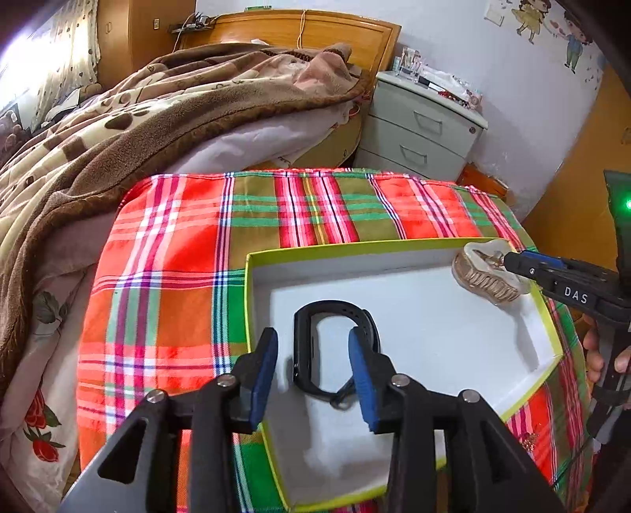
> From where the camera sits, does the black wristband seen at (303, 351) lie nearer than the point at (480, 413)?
Nope
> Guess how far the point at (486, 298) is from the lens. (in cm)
It's roughly 19.5 cm from the lens.
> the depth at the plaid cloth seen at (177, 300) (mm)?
The camera is 151 mm from the plaid cloth seen at (177, 300).
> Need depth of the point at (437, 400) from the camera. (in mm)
70 mm, roughly.
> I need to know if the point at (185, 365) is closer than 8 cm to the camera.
Nope
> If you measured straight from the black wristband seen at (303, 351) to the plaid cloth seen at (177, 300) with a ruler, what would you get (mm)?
Best guess: 95 mm.
